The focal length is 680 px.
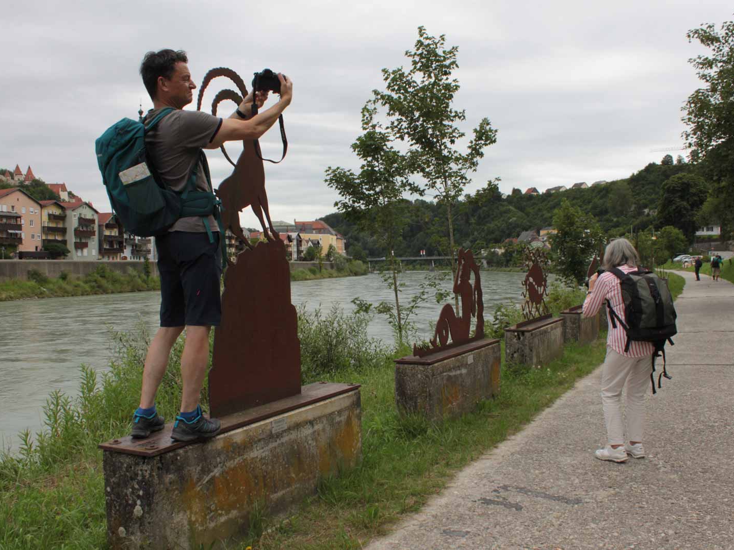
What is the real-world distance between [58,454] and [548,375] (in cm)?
528

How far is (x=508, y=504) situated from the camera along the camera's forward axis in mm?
3832

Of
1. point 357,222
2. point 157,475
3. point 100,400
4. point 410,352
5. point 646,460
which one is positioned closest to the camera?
point 157,475

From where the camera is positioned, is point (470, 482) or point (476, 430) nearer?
point (470, 482)

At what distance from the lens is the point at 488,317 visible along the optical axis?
1526 centimetres

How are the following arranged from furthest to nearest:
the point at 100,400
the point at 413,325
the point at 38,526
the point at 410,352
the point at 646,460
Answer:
1. the point at 413,325
2. the point at 410,352
3. the point at 100,400
4. the point at 646,460
5. the point at 38,526

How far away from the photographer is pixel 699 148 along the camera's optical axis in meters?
18.5

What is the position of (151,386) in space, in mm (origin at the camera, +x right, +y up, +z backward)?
(-1012, -524, -3211)

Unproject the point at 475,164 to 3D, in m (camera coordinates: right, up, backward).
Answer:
(1.88, 1.91, -11.82)

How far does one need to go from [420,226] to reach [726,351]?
5.42 metres

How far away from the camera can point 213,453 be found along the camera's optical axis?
3.19 meters

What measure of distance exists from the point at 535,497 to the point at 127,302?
35.2 metres

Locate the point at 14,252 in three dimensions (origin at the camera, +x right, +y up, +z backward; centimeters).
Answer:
(-4012, 258, -7750)

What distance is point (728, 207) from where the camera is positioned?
19.5 metres

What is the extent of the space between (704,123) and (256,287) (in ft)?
57.1

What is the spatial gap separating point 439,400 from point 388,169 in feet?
22.4

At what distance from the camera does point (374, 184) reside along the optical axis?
1183 cm

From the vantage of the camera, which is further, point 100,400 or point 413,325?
point 413,325

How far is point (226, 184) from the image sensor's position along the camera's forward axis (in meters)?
3.92

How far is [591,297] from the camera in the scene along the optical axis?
15.9 feet

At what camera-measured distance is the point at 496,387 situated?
667 cm

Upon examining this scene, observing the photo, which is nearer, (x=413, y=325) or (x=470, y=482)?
(x=470, y=482)

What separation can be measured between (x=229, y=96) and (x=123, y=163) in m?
1.39
